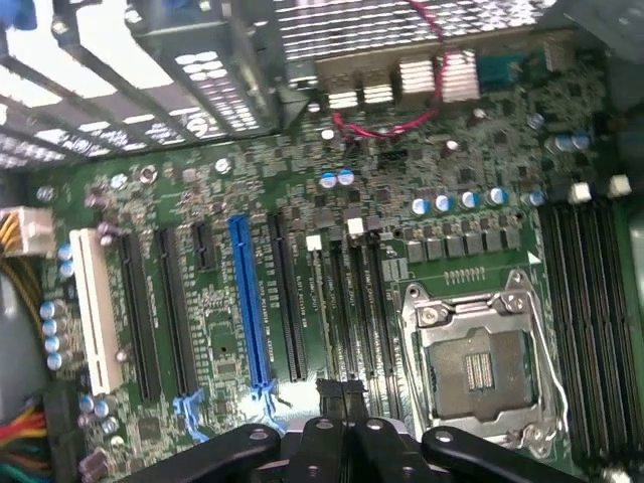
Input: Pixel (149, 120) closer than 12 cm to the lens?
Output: No.
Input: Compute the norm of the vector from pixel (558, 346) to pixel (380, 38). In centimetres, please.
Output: ~18.1 cm.
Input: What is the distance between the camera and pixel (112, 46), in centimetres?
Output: ~11.4 cm.
